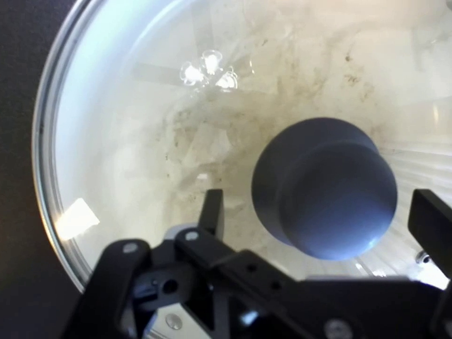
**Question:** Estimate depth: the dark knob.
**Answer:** 14.1cm

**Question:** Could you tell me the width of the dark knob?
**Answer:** 6.3cm

